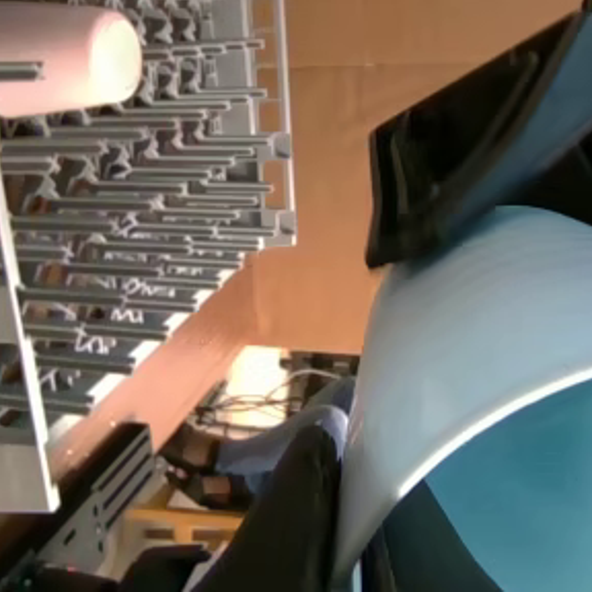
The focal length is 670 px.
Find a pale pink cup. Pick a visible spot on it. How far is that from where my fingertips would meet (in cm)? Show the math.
Where the fingertips would meet: pixel (329, 459), depth ≈ 9.5 cm
Pale pink cup: pixel (72, 38), depth ≈ 38.8 cm
Forward = object depth − fingertip depth = 38.8 − 9.5 = 29.3 cm
Right of the fingertips ≈ -15.3 cm
Down from the fingertips ≈ -14.2 cm
Total distance = √(forward² + right² + down²) = √(29.3² + (-15.3)² + (-14.2)²) = 36.0 cm
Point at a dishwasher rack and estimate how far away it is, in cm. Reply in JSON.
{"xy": [68, 223], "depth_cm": 51.1}
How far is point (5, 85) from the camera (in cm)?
39.1
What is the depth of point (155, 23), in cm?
62.8
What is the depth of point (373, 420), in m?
0.08
